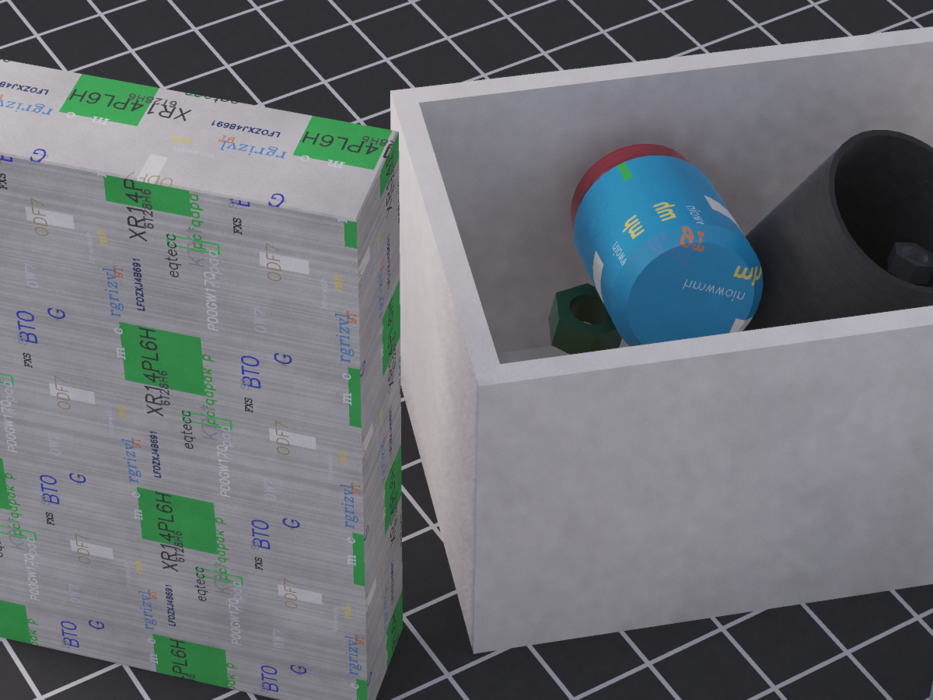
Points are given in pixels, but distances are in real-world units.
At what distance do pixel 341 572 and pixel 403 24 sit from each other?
1.712 feet

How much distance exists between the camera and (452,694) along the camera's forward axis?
1192 millimetres

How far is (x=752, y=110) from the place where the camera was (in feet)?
4.176

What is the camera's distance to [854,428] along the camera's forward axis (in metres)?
1.158

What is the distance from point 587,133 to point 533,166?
0.099 ft

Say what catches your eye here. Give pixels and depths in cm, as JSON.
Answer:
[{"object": "jar", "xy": [663, 247], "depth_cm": 117.5}]

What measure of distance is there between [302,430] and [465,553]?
0.512ft

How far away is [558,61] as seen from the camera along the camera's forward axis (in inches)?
60.26

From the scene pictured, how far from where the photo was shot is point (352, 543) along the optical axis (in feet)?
3.616

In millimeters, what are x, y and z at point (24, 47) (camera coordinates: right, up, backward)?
(-255, 175, -1534)

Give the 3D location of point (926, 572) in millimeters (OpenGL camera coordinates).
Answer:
(214, -104, -1237)

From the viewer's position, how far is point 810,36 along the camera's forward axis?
1550mm

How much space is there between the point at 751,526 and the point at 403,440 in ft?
0.659

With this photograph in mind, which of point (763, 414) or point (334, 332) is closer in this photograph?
point (334, 332)

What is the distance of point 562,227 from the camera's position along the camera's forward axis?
1299 mm

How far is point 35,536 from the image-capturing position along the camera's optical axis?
1.156 metres

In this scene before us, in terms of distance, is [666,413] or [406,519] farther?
[406,519]

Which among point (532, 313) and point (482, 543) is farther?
point (532, 313)
